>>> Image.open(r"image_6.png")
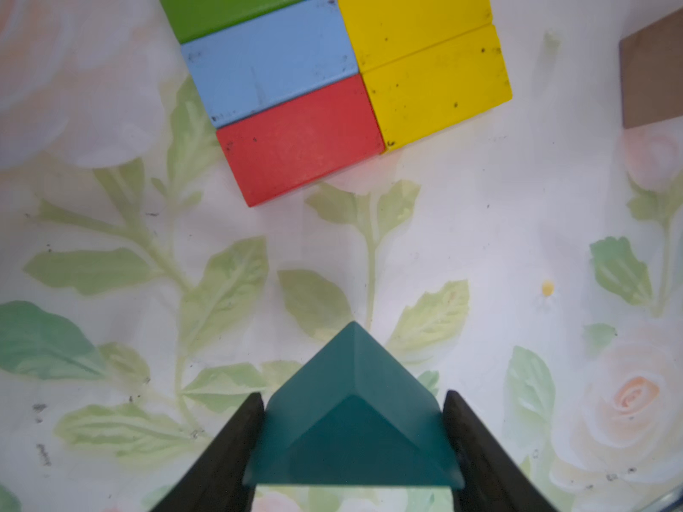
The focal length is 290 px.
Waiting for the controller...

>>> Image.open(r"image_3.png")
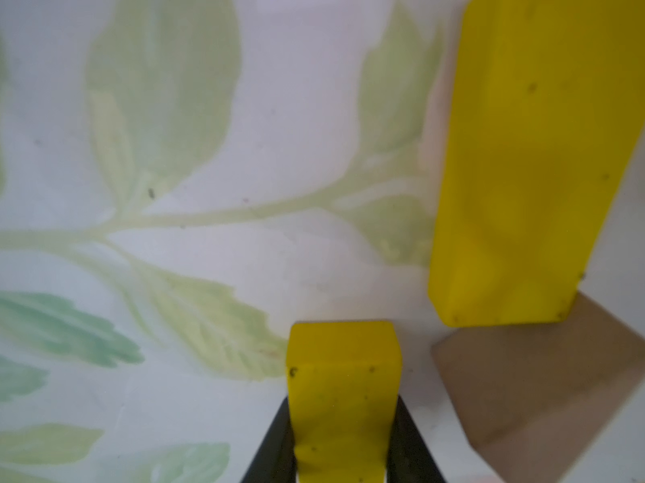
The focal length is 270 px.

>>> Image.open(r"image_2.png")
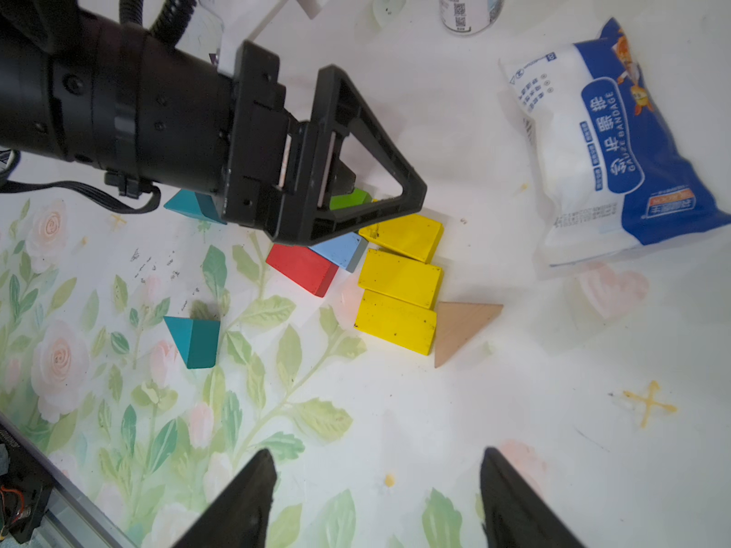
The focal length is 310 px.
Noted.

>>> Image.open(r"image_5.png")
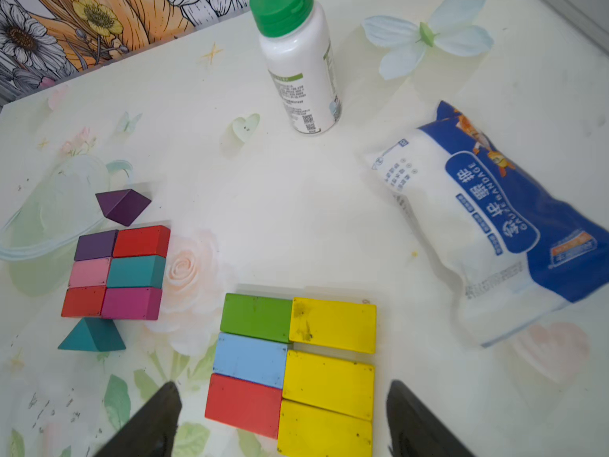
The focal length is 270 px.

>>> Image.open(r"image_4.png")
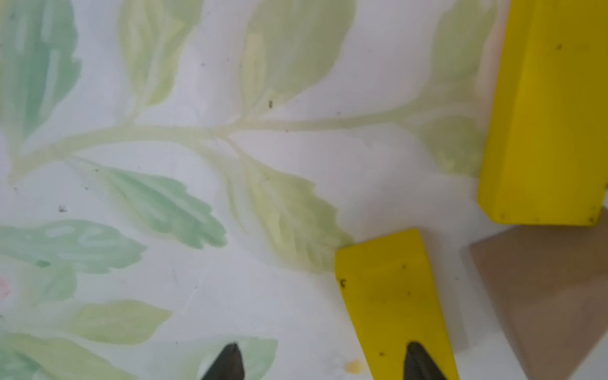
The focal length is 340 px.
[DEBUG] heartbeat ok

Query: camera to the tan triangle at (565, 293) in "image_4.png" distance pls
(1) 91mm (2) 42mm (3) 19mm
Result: 1
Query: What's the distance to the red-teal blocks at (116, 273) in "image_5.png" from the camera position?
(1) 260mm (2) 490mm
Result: 1
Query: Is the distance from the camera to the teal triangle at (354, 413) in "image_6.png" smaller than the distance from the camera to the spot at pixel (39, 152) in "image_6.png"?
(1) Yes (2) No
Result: 1
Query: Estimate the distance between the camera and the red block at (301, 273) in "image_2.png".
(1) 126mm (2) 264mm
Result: 2
